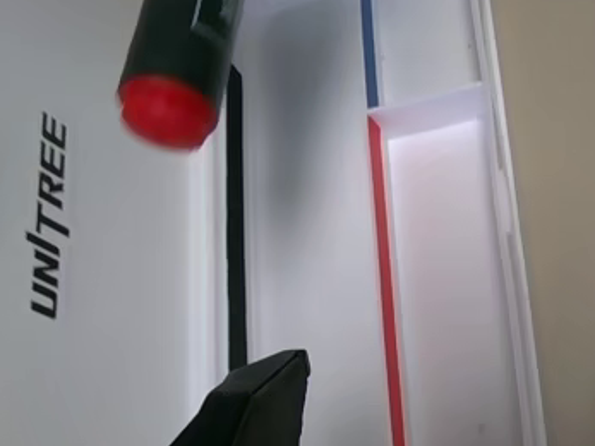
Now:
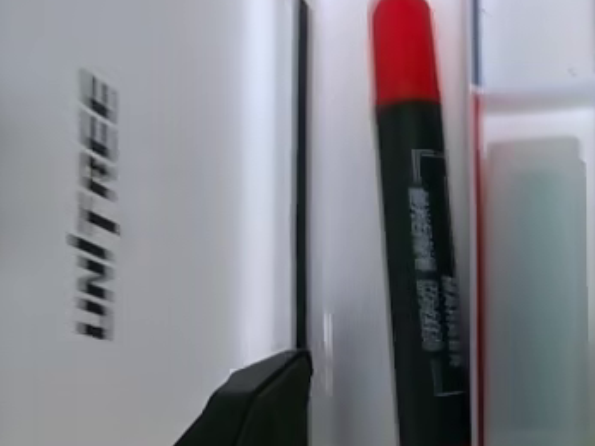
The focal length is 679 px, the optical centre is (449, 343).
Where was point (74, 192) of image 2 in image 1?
[35, 201]
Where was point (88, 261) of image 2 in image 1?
[43, 255]
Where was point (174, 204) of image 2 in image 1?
[120, 219]
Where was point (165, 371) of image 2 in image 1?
[112, 352]
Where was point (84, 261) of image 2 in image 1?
[40, 254]
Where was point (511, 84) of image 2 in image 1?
[402, 103]
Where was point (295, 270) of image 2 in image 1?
[232, 277]
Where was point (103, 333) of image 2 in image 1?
[54, 314]
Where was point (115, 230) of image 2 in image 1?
[67, 234]
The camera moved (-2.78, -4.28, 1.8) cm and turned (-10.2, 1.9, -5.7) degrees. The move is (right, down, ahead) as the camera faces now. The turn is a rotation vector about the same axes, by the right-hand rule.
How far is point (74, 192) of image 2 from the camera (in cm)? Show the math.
Same point in image 1: (35, 201)
Lens distortion: small
Corrected for the turn = (35, 201) rotated by (10.2, -1.9, 5.7) degrees = (0, 18)
Shift in y = 18 - 192 = -174 px
Pixels from centre = 18 - 343 = -325 px
Depth = (focal length * move down - pixels from centre * move ahead) / shift = (679 * (-4.28) - (-325) * 1.8) / (-174) = (-2906.12 - (-585)) / (-174) = -2321.12 / (-174) = 13.3 cm
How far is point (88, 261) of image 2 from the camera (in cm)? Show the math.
Same point in image 1: (43, 255)
Lens distortion: small
Corrected for the turn = (43, 255) rotated by (10.2, -1.9, 5.7) degrees = (10, 80)
Shift in y = 80 - 261 = -181 px
Pixels from centre = 80 - 343 = -263 px
Depth = (focal length * move down - pixels from centre * move ahead) / shift = (679 * (-4.28) - (-263) * 1.8) / (-181) = (-2906.12 - (-473.4)) / (-181) = -2432.72 / (-181) = 13.4 cm
